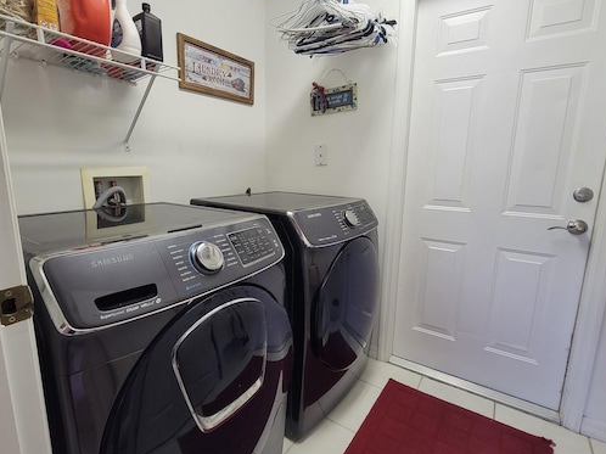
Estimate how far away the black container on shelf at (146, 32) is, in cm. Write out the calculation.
Edges: (143, 2), (157, 61)
Physical size ≈ 21.9 cm
Size in pixels = √((157 − 143)² + (61 − 2)²) = 61 px
Focal length ≈ 310 px
Distance = focal length × physical size ÷ size in pixels = 310 × 21.9 ÷ 61 = 111.3 cm
